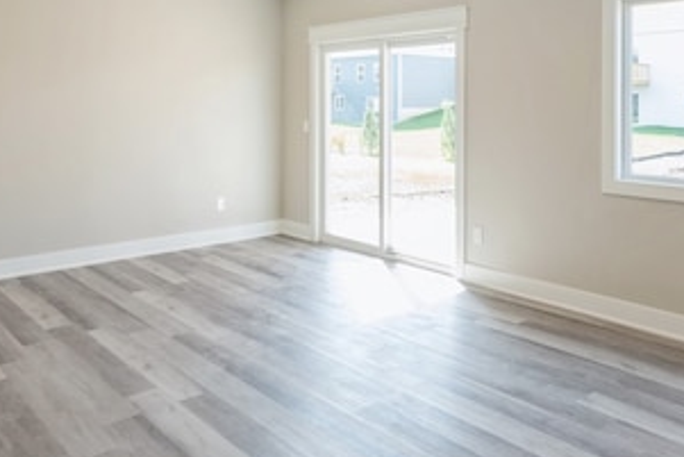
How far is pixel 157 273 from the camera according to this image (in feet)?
17.5

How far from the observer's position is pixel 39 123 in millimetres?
5179

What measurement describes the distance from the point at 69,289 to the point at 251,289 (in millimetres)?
1335

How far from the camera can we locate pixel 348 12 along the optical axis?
19.2 ft

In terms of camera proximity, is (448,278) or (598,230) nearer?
(598,230)

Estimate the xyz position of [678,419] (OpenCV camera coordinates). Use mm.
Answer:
(1479, 817, 3056)

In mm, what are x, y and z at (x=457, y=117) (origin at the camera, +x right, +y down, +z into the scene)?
(898, -885, 5030)

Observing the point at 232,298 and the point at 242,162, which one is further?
the point at 242,162

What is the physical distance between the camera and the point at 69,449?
277 cm

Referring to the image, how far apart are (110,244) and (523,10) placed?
3.92m

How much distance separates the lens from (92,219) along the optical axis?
5.62 m

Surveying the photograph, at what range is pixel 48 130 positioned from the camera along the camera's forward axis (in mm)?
5238

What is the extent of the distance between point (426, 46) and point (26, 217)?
11.6 feet

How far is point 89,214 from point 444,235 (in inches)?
119

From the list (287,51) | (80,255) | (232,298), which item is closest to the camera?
(232,298)

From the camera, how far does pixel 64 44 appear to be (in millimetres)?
5199

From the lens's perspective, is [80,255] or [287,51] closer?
[80,255]

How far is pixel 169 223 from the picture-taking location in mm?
6120

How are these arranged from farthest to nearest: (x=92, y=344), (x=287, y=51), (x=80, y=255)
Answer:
(x=287, y=51) → (x=80, y=255) → (x=92, y=344)

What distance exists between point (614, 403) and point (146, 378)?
2256 millimetres

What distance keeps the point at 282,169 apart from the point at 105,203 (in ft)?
6.29

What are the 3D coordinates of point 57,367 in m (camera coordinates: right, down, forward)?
(-1.49, 0.70, 3.54)

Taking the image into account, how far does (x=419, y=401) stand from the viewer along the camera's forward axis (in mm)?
3188
